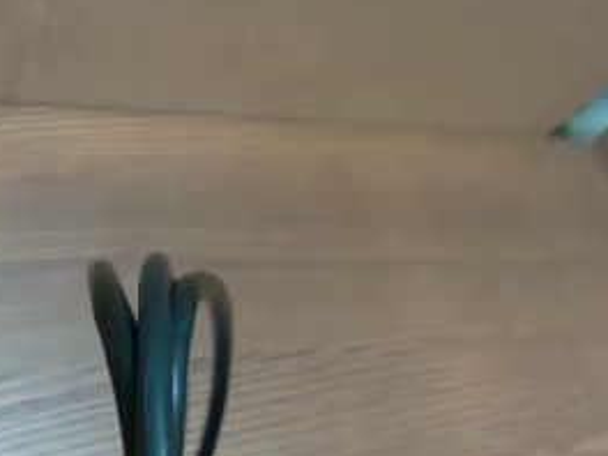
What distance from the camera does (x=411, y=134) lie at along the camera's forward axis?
893mm

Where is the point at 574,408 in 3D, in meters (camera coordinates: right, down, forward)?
(0.264, 0.181, 0.786)

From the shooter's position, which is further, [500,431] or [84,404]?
[500,431]

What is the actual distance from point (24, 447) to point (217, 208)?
29.1cm

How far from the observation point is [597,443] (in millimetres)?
775

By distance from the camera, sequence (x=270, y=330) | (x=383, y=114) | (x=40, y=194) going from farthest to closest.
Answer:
(x=383, y=114) → (x=270, y=330) → (x=40, y=194)

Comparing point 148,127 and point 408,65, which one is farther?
point 408,65

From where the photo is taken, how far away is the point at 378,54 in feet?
2.518

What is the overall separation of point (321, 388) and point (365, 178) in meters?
0.256

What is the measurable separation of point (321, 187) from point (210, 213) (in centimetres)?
13.5

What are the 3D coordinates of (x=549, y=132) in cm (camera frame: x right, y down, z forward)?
(29.9, -11.6, 101.7)

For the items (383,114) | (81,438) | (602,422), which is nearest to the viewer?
(81,438)

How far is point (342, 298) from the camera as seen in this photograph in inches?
28.23

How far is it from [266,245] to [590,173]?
505mm

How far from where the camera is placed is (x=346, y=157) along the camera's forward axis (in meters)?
0.823

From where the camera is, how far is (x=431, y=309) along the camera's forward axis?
765mm

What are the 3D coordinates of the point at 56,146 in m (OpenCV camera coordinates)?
(-0.222, -0.074, 0.653)

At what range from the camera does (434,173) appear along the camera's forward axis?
2.875 ft

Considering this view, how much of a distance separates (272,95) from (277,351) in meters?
0.266

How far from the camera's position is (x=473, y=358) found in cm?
75.6

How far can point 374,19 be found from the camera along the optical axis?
0.723 metres

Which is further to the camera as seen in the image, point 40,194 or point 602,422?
point 602,422

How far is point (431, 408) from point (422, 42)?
13.85 inches
